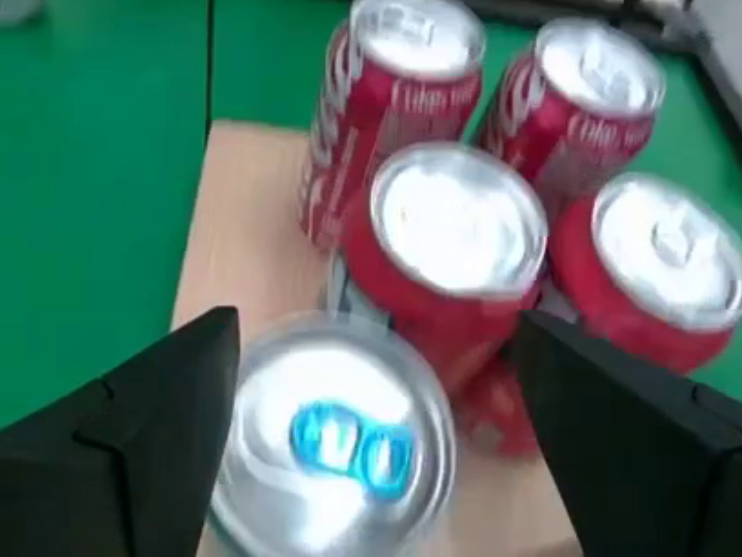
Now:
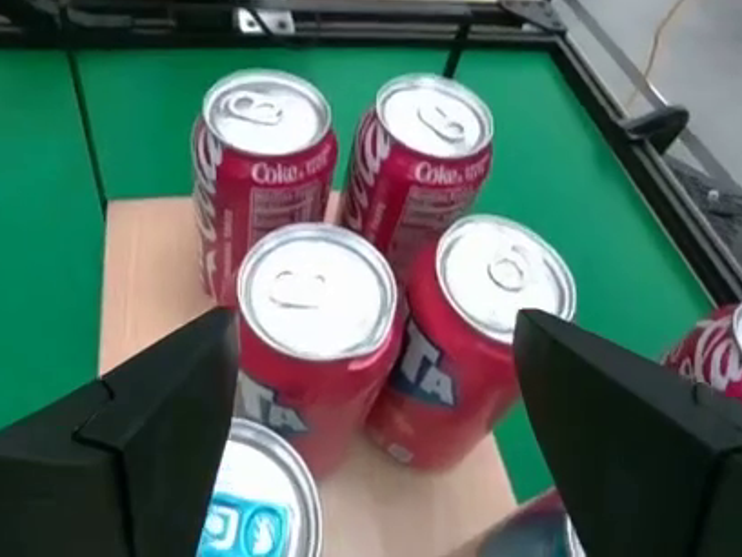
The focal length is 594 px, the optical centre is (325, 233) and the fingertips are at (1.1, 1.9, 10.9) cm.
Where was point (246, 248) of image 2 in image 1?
[365, 175]
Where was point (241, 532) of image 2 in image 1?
[358, 450]
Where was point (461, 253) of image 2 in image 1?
[619, 213]
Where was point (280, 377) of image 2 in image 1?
[404, 304]
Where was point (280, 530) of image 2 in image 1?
[403, 459]
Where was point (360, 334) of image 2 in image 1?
[497, 275]
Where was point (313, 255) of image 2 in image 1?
[457, 180]
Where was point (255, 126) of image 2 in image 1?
[403, 40]
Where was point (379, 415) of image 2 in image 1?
[477, 386]
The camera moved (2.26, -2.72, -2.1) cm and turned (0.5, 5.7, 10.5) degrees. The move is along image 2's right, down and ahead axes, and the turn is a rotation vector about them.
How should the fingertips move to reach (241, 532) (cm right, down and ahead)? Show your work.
In image 1: (358, 450)
Lens distortion: small
Without the rotation = (358, 450) rotated by (-0.5, -5.7, -10.5) degrees = (339, 451)
Parallax in x = 339 - 241 = 98 px
Pixels from centre = 339 - 325 = 14 px
Depth = (focal length * move right - pixels from centre * move ahead) / parallax = (594 * 2.26 - 14 * (-2.1)) / 98 = (1342.44 - (-29.4)) / 98 = 1371.84 / 98 = 14.0 cm
Right of the camera = (x - centre x) * depth / focal length = (241 - 325) * 14.0 / 594 = -2.0 cm
Down from the camera = (y - centre y) * depth / focal length = (532 - 233) * 14.0 / 594 = 7.0 cm
Offset = (right, down, depth) - fingertips = (-2.0, 7.0, 14.0) - (1.1, 1.9, 10.9) = (-3.1, 5.1, 3.1) cm
Between the fingers? no
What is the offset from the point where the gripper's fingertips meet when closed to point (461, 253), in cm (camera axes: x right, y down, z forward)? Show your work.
In image 1: (619, 213)
Lens distortion: small
Without the rotation = (619, 213) rotated by (-0.5, -5.7, -10.5) degrees = (541, 173)
Parallax in x = 541 - 461 = 80 px
Pixels from centre = 541 - 325 = 216 px
Depth = (focal length * move right - pixels from centre * move ahead) / parallax = (594 * 2.26 - 216 * (-2.1)) / 80 = (1342.44 - (-453.6)) / 80 = 1796.04 / 80 = 22.5 cm
Right of the camera = (x - centre x) * depth / focal length = (461 - 325) * 22.5 / 594 = 5.2 cm
Down from the camera = (y - centre y) * depth / focal length = (253 - 233) * 22.5 / 594 = 0.8 cm
Offset = (right, down, depth) - fingertips = (5.2, 0.8, 22.5) - (1.1, 1.9, 10.9) = (4.1, -1.1, 11.6) cm
Between the fingers? no
